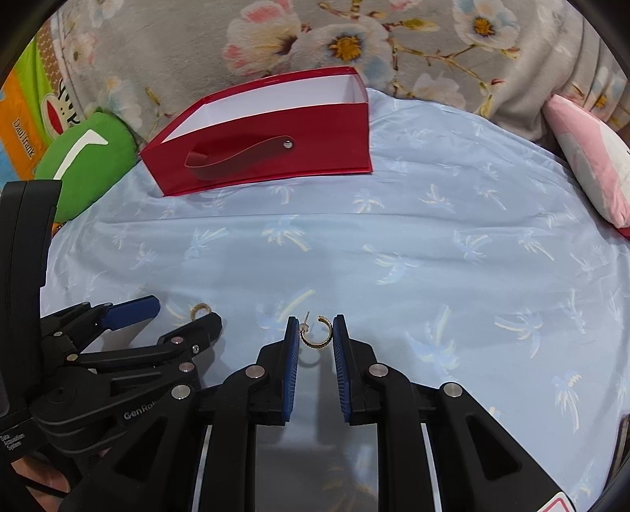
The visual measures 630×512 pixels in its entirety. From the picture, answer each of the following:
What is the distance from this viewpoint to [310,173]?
0.970 feet

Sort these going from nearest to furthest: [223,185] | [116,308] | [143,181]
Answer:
[116,308]
[223,185]
[143,181]

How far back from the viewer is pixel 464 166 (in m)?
0.298

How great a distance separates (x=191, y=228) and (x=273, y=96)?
0.342m

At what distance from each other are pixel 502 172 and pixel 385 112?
0.236 m

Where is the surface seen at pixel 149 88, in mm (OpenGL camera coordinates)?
(-416, 438, -376)

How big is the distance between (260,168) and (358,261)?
0.187 m

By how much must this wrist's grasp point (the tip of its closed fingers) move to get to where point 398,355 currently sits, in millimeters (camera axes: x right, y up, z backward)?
(50, -20, -10)

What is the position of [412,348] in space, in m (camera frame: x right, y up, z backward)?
(0.061, -0.054, -0.141)

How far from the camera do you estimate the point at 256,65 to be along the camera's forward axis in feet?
1.263

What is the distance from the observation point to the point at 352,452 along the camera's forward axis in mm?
103

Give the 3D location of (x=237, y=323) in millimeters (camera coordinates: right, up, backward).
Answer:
(-57, -43, -166)

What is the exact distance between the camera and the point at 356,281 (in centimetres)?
18.1

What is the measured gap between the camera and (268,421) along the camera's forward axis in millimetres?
64

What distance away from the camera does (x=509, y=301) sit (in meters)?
0.150

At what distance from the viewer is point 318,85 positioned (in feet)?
1.258

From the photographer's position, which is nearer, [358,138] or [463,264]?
[463,264]

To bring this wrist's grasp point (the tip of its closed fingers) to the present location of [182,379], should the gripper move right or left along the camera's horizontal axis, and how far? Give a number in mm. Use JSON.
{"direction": "left", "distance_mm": 57}

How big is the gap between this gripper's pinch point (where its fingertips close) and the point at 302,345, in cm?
3.0

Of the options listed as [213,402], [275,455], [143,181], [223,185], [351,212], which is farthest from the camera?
[143,181]

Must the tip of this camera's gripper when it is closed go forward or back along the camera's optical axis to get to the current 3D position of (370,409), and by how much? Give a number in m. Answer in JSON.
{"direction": "back", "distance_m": 0.064}

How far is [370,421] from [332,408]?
0.066 metres

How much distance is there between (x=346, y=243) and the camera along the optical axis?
208 mm

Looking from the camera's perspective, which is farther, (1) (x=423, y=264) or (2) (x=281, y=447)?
(1) (x=423, y=264)

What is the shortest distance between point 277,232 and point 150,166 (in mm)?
248

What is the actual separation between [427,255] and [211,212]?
0.244 meters

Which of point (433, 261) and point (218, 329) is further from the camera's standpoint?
point (433, 261)
